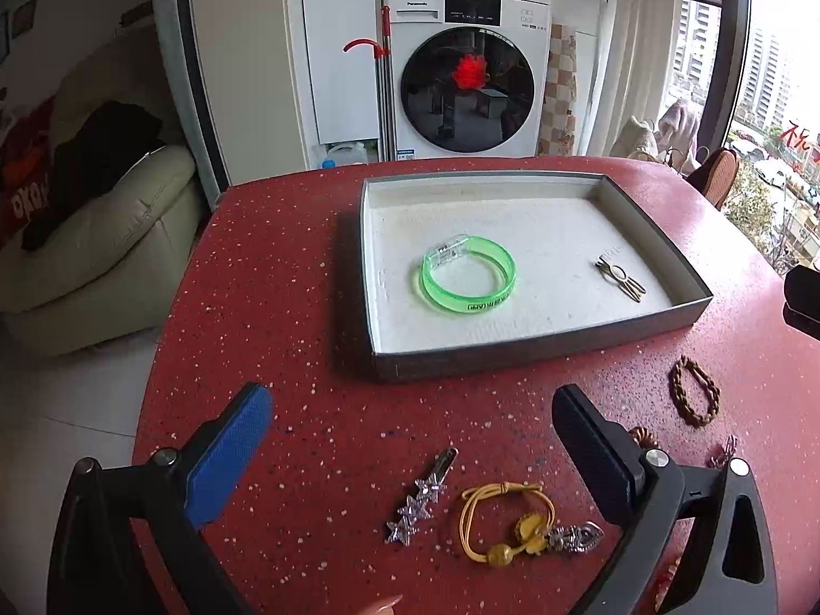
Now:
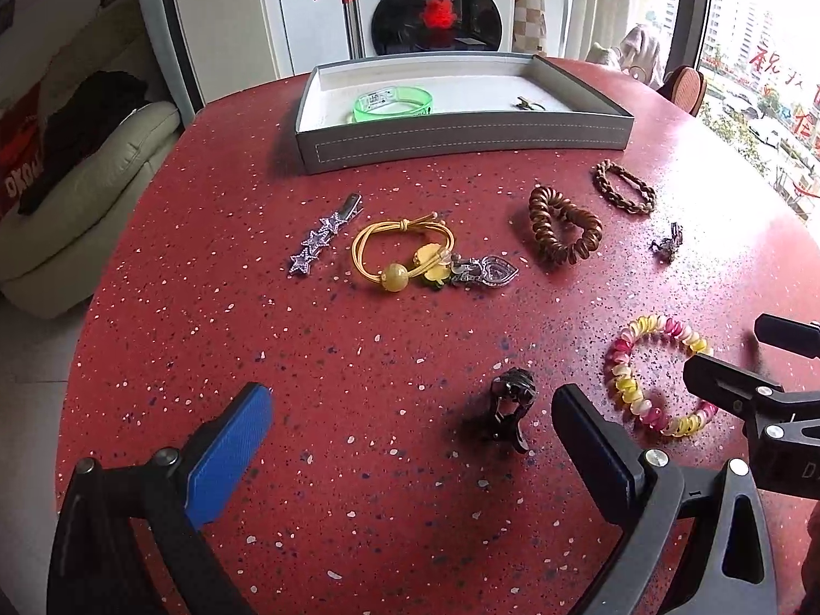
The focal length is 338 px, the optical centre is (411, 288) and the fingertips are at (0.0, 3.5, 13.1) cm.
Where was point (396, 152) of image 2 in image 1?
[483, 364]
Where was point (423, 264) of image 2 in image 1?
[526, 540]
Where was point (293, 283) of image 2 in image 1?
[392, 549]
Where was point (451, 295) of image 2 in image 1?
[545, 559]
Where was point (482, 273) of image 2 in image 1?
[574, 541]
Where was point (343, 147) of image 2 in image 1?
[426, 366]
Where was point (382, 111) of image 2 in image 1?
[456, 276]
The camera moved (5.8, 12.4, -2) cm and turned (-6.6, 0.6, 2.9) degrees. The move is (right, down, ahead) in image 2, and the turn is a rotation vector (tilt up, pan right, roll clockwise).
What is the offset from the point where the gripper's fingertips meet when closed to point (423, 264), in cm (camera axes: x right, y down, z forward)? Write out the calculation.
Match in image 1: (526, 540)
Lens distortion: too large to triangulate
Depth by eye ≈ 16.4 cm
Right of the camera = (x - centre x) · depth / focal length = (423 - 411) · 16.4 / 338 = 0.6 cm
Down from the camera = (y - centre y) · depth / focal length = (264 - 288) · 16.4 / 338 = -1.2 cm
From the fingertips = (right, down, depth) - fingertips = (0.6, -1.2, 16.4) - (0.0, 3.5, 13.1) = (0.6, -4.7, 3.3) cm
Between the fingers? no
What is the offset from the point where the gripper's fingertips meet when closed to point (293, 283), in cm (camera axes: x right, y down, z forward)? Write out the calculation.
Match in image 1: (392, 549)
Lens distortion: too large to triangulate
Depth by eye ≈ 17.4 cm
Right of the camera ≈ -6.4 cm
Down from the camera ≈ -0.3 cm
From the fingertips = (right, down, depth) - fingertips = (-6.4, -0.3, 17.4) - (0.0, 3.5, 13.1) = (-6.4, -3.8, 4.3) cm
Between the fingers? no
